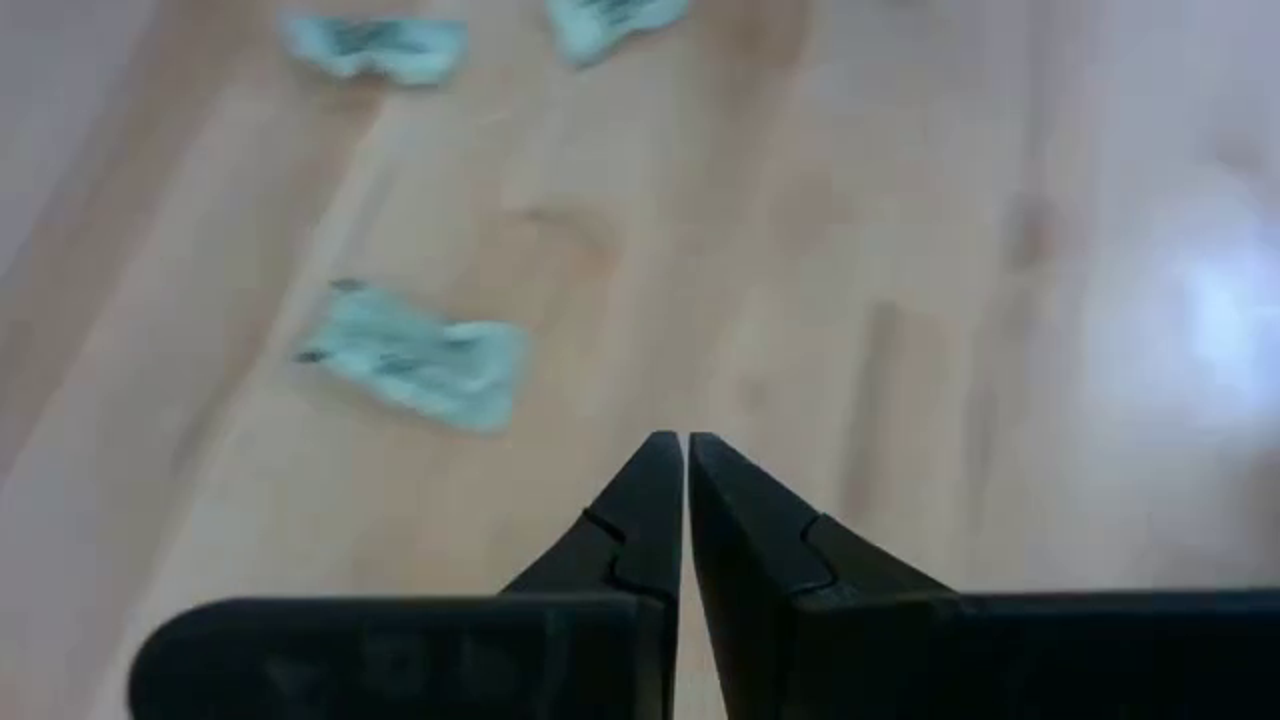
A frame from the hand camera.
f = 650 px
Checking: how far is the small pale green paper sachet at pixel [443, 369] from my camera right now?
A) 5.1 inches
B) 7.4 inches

B

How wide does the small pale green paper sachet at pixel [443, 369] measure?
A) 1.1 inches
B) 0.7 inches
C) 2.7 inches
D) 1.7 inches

A

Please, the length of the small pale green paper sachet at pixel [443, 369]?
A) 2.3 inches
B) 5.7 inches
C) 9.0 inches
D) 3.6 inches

A

